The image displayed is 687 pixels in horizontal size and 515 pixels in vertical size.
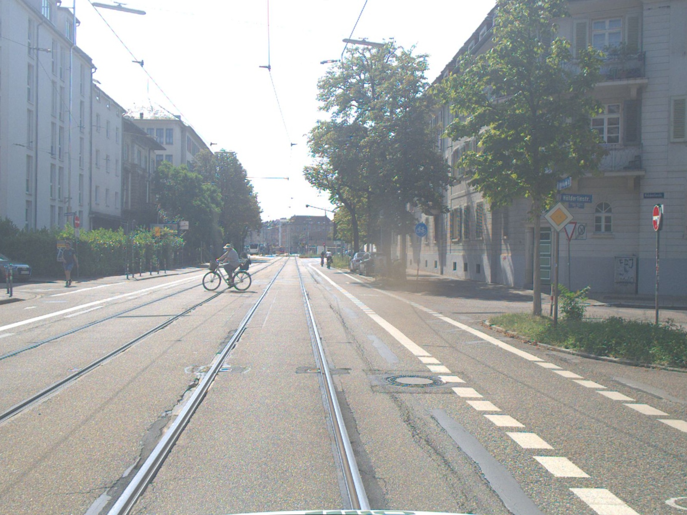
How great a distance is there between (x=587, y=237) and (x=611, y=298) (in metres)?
3.77

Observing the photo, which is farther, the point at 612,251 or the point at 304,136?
the point at 304,136

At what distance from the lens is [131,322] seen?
47.2 feet

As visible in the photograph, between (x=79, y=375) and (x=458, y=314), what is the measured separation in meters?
11.8

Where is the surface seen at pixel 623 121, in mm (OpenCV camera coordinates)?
(10948, -5081, 27458)

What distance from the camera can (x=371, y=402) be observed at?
715 cm

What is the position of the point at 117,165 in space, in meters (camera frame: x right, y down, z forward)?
(-21.12, -8.20, 64.19)

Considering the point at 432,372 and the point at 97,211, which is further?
the point at 97,211

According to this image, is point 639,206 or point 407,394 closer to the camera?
point 407,394

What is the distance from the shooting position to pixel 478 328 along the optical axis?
14.8 metres

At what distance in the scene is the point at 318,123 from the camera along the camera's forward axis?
4158 cm

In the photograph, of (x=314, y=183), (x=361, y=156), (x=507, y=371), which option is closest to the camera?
(x=507, y=371)

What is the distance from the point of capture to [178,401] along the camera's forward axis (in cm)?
696

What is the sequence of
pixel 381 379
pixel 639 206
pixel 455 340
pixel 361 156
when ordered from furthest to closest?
pixel 361 156 > pixel 639 206 > pixel 455 340 > pixel 381 379

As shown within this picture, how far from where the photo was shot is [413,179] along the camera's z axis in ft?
108

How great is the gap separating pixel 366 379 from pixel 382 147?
26.5 meters

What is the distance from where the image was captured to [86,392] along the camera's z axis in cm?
731

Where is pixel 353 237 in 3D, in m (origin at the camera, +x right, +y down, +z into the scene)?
(0.94, -1.76, 64.52)

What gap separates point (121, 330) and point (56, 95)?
39364 mm

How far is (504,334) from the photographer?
45.4 ft

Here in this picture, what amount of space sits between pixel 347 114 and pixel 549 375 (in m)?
34.4

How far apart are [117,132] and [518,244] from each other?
45576 mm

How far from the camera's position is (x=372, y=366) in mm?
9366
